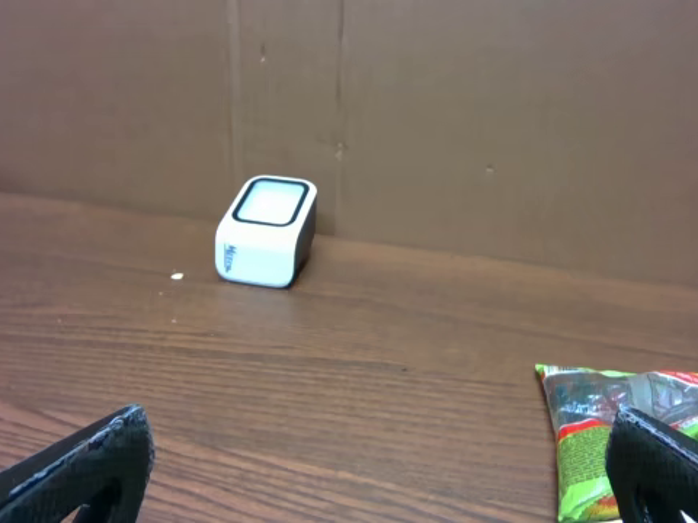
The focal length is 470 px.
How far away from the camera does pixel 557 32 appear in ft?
1.62

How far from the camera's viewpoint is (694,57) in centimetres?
47.2

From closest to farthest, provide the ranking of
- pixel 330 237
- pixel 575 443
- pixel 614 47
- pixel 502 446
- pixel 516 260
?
pixel 575 443, pixel 502 446, pixel 614 47, pixel 516 260, pixel 330 237

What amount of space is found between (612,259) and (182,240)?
55.3 cm

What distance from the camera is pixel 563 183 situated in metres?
0.56

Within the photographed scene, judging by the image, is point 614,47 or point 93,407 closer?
point 93,407

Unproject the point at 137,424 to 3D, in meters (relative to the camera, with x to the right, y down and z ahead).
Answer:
(-0.041, 0.032, 0.093)

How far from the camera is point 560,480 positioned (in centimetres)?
28.8

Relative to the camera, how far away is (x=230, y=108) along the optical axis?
2.057 ft

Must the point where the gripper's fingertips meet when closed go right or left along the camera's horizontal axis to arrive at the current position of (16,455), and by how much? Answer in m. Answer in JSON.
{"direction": "left", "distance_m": 0.217}

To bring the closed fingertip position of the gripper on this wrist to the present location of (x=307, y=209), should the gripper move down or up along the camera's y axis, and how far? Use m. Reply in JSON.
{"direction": "up", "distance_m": 0.092}

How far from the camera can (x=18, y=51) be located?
67.3 centimetres

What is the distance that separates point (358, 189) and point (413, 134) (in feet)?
0.34

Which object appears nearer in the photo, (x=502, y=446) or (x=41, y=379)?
(x=502, y=446)

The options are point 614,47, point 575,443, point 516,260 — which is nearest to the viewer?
point 575,443

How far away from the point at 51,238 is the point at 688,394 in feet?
2.27

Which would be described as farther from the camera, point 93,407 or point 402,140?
point 402,140

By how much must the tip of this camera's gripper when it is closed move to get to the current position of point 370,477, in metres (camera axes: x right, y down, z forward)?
(0.008, 0.105, 0.209)

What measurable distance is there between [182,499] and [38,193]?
663 mm

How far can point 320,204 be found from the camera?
2.128 feet

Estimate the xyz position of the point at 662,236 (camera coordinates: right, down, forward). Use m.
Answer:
(0.383, -0.031, 0.551)

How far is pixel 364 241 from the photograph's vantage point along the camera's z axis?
2.125ft

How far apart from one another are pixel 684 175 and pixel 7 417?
2.239 ft

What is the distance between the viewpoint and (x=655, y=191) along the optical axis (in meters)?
0.53

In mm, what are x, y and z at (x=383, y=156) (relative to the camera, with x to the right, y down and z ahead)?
(44, -134, 600)

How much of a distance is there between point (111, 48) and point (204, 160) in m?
0.18

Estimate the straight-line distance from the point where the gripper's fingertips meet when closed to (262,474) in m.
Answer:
0.24
